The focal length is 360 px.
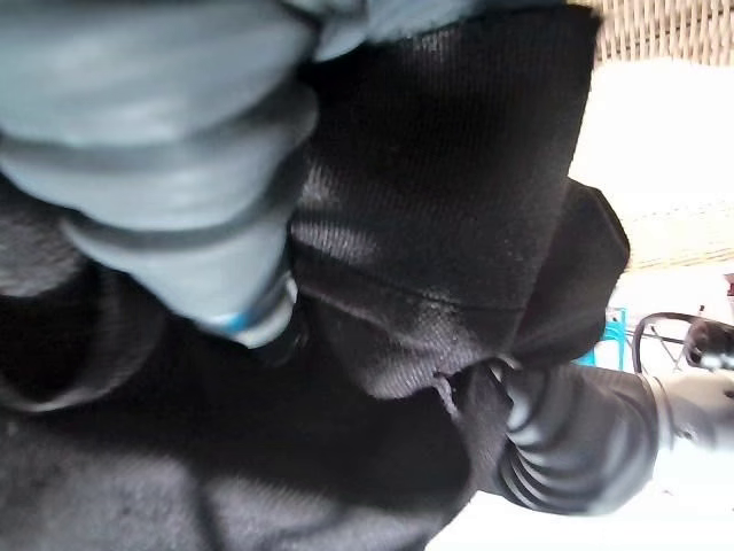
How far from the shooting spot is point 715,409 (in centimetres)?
16.3

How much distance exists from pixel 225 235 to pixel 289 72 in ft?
0.086

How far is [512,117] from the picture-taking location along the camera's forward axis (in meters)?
0.060

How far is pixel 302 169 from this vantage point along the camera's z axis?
0.065m

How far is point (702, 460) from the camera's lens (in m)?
0.159

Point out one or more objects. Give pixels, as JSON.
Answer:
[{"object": "cloth", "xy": [436, 230]}]

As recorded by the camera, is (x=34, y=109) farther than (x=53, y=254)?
No

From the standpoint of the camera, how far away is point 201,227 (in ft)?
0.189

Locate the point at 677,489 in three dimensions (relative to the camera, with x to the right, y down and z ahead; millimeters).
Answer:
(152, 91, 167)

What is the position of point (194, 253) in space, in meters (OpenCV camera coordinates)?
(-0.026, -0.007, 0.060)

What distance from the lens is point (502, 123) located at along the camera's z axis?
6.1 cm

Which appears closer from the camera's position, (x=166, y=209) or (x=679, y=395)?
(x=166, y=209)

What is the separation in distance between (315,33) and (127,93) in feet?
0.082

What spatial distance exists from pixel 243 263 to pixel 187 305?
15mm

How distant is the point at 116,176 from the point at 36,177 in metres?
0.011

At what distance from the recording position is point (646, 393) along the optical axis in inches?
6.65

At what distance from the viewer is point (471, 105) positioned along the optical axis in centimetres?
6.0
